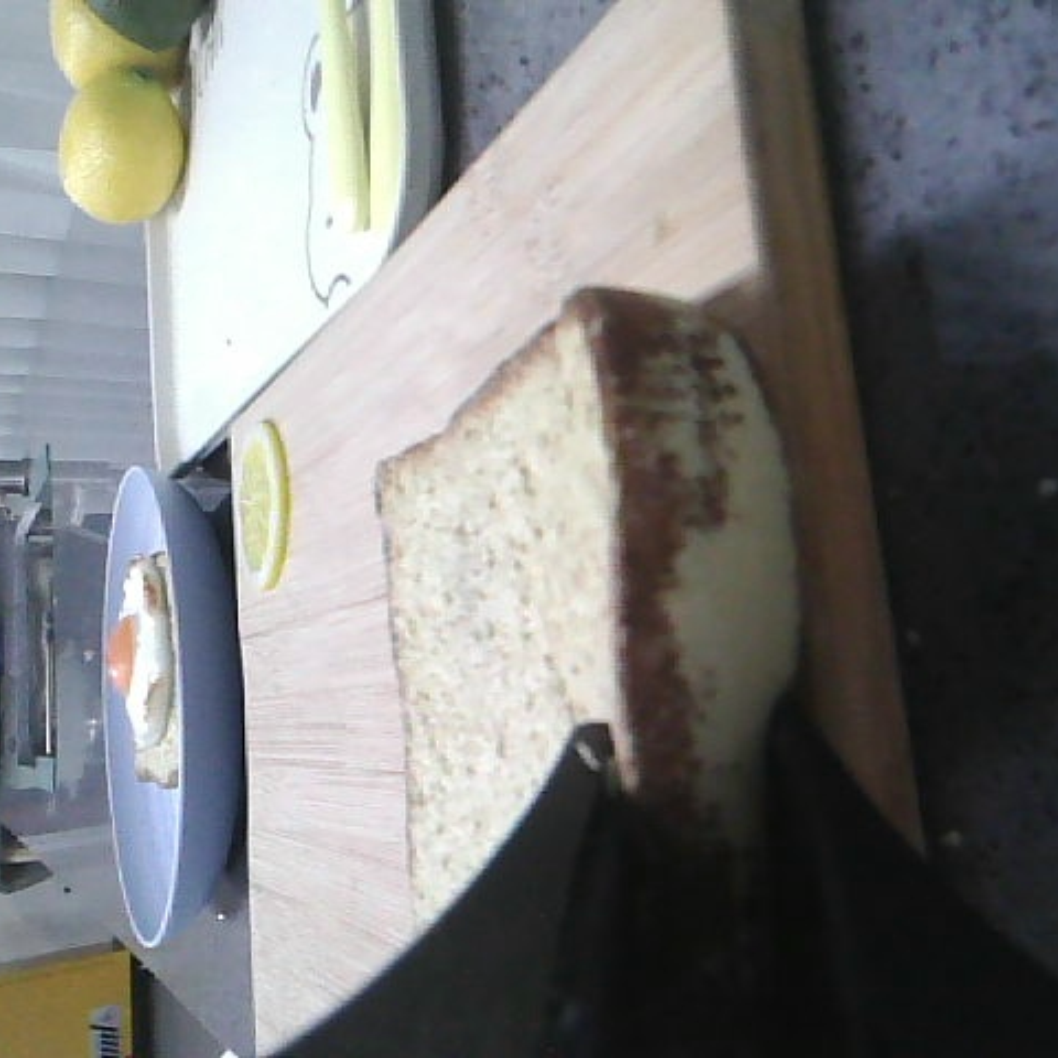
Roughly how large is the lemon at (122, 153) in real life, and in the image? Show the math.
Actual size ≈ 7.4 cm
Opposite edges: (122, 69), (122, 221)
Apparent size = 221 − 69 = 152 px
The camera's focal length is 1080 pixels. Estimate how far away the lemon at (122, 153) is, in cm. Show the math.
Depth = focal length × actual size ÷ apparent size = 1080 × 7.4 ÷ 152 = 52.6 cm
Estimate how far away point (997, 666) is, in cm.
14.2
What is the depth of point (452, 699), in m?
0.172
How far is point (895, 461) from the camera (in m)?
0.156
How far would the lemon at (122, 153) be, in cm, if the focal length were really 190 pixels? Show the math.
Depth = focal length × actual size ÷ apparent size = 190 × 7.4 ÷ 152 = 9.2 cm
